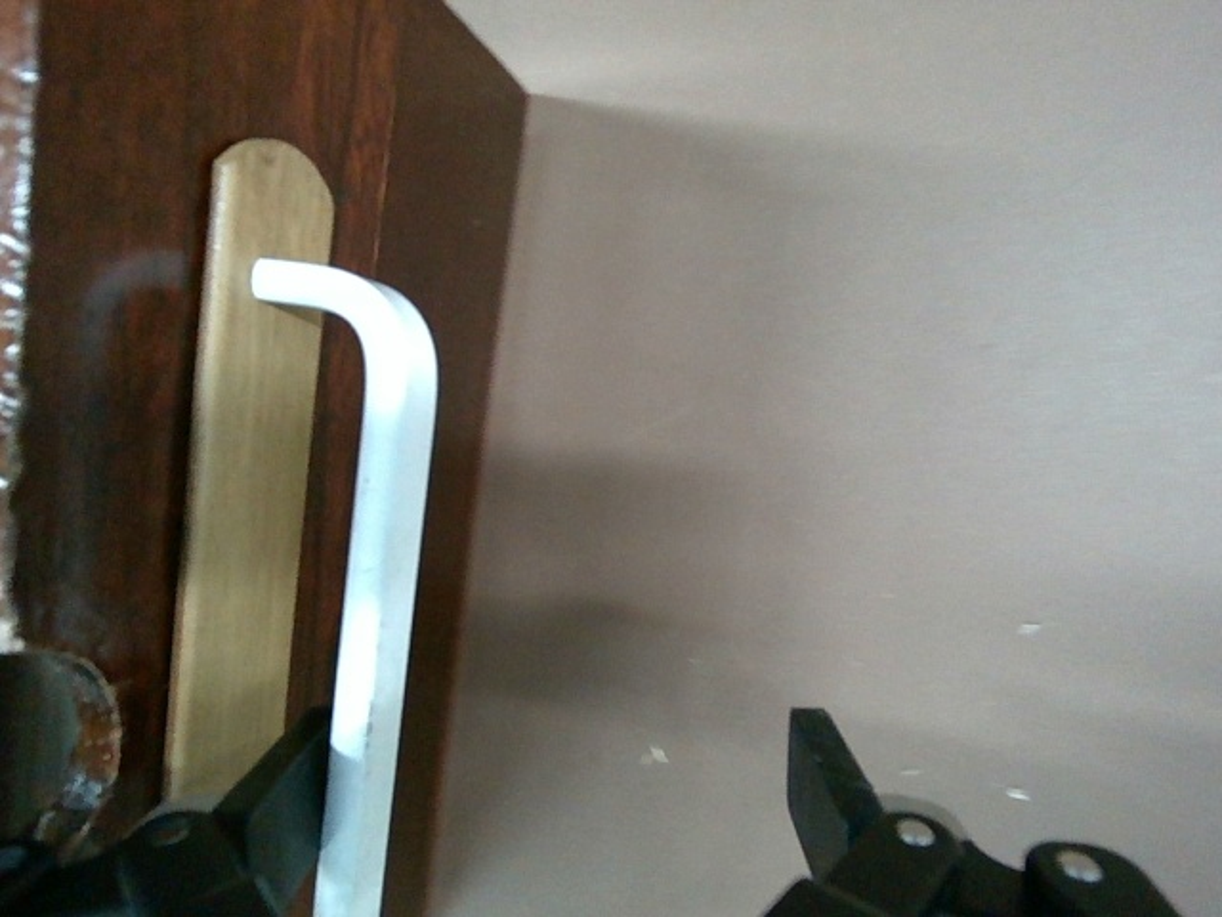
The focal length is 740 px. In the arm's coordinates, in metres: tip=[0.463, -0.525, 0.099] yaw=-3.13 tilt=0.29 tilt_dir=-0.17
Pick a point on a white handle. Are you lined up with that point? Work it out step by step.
White handle: pixel (392, 333)
Going straight down, the gripper lands at: (673, 628)
Offset right in the image ≈ -0.014 m
Offset up in the image ≈ 0.087 m
Image right, in the arm's axes = (cos(yaw), sin(yaw)) = (cos(-3.13), sin(-3.13)) = (-1.000, -0.012)
Image up, in the arm's axes = (-sin(yaw), cos(yaw)) = (0.012, -1.000)
Move = offset right * image right + offset up * image up = -0.014 * (-1.000, -0.012) + 0.087 * (0.012, -1.000) = (0.015, -0.087) m
New position = tip + move = (0.463, -0.525) + (0.015, -0.087) = (0.478, -0.612) m
Length of the move = sqrt(0.015^2 + (-0.087)^2) = 0.088 m
Lined up (within 0.02 m)? 0.088 >= 0.02, so no
